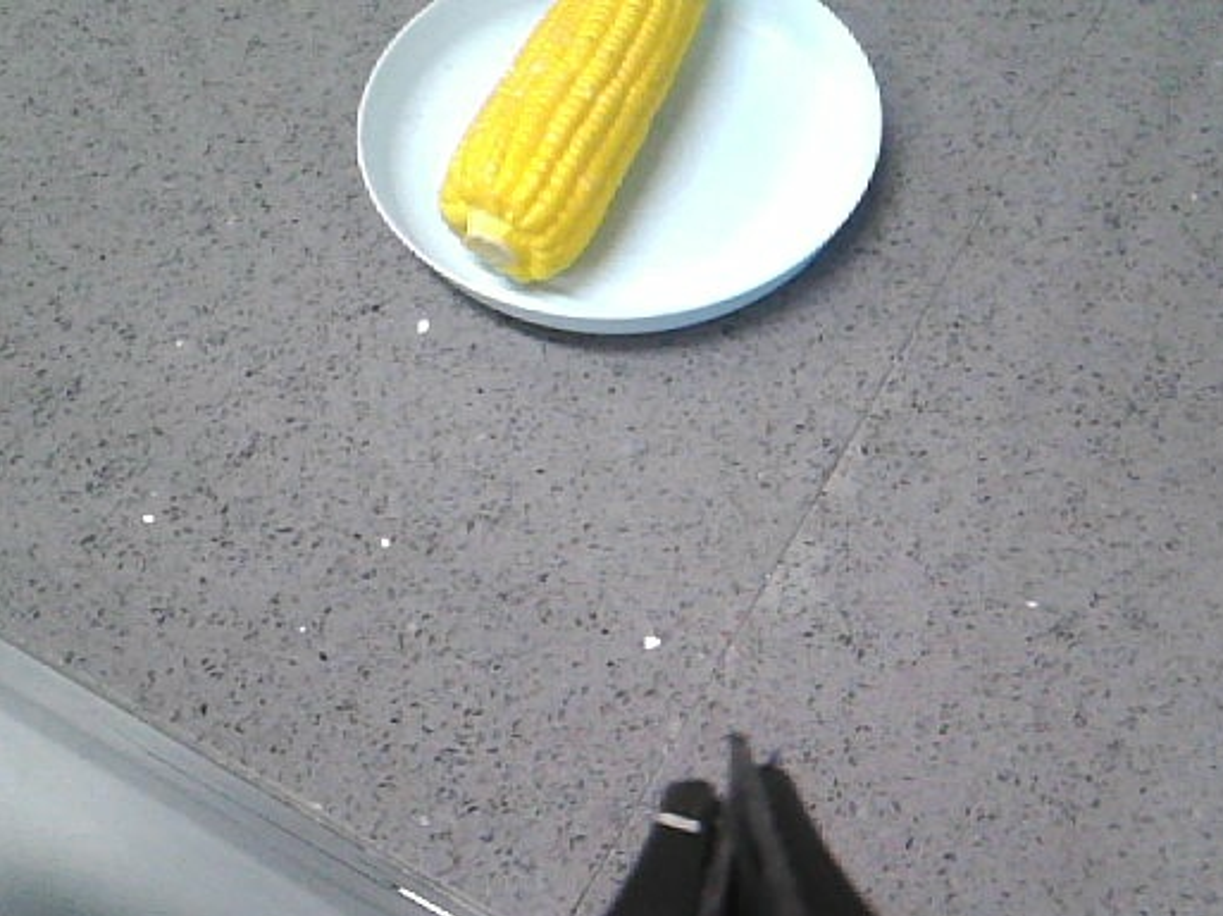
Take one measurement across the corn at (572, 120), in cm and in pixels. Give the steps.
Real size ~ 4.8 cm
Opposite edges: (501, 83), (634, 152)
Size in pixels = sqrt((634 - 501)**2 + (152 - 83)**2) = 150 px
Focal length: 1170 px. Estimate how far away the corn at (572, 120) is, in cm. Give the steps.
Depth = focal length * real size / size in pixels = 1170 * 4.8 / 150 = 37.4 cm
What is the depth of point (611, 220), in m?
0.415
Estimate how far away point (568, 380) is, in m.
0.386
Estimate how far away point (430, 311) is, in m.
0.399
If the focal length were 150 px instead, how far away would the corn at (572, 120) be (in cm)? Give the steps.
Depth = focal length * real size / size in pixels = 150 * 4.8 / 150 = 4.8 cm
